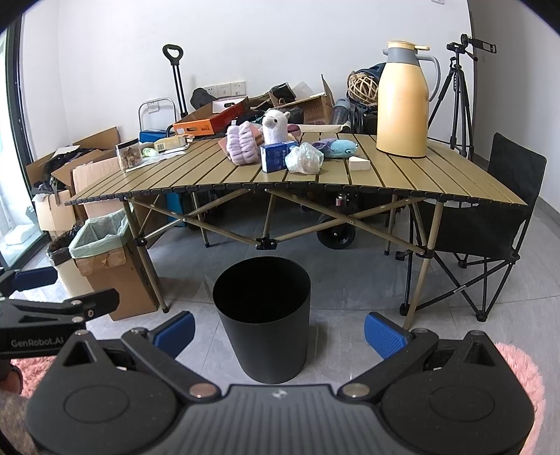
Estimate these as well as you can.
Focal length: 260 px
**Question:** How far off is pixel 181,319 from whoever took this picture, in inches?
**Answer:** 4.4 in

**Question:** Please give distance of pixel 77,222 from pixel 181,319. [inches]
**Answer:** 67.0 in

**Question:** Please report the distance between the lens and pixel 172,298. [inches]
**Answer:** 37.1 in

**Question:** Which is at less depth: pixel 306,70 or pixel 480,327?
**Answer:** pixel 480,327

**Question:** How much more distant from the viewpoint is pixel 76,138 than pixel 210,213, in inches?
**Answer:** 13.6 in

